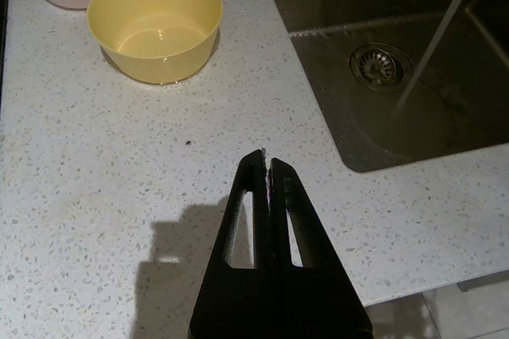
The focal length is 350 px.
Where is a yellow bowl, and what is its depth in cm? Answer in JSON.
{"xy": [155, 30], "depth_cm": 35.3}
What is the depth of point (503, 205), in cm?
27.4
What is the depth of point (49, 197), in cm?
28.0
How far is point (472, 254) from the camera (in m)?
0.26
